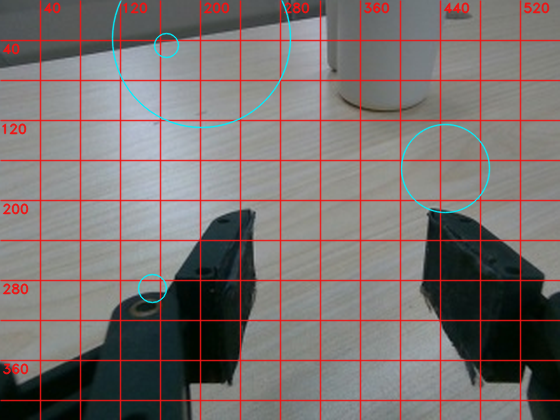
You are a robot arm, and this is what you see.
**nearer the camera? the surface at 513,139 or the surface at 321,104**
surface at 513,139

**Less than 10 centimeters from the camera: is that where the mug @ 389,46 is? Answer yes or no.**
No

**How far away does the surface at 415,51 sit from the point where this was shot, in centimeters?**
23.8

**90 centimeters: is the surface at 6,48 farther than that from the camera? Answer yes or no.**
Yes

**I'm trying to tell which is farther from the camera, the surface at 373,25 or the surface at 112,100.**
surface at 112,100

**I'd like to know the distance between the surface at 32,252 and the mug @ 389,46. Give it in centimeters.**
22.6

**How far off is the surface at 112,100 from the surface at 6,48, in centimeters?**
134.0

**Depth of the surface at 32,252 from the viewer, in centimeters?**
17.8

